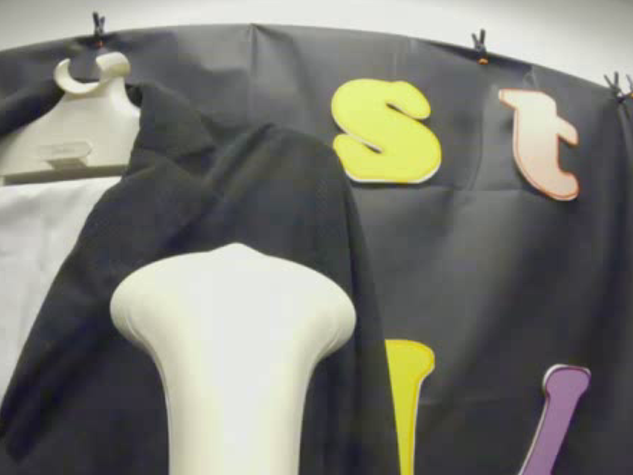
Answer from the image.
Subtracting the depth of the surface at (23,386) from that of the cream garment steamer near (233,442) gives -4.3 inches.
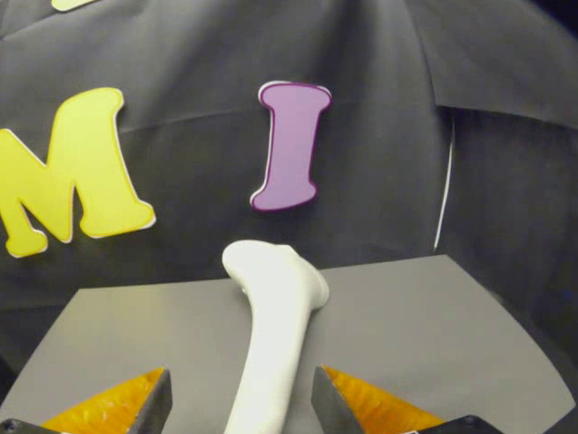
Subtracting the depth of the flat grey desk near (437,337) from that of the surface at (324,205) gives 16.3 inches.
